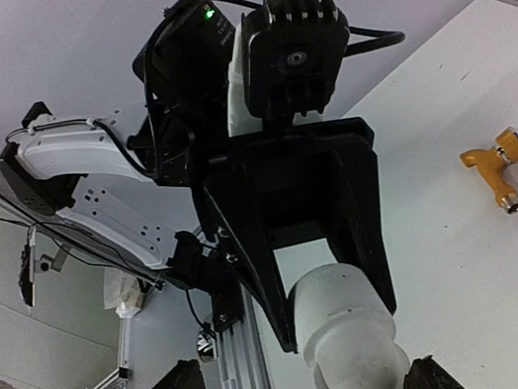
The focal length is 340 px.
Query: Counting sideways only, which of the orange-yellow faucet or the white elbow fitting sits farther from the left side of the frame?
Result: the orange-yellow faucet
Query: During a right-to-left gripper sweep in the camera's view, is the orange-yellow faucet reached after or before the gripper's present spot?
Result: before
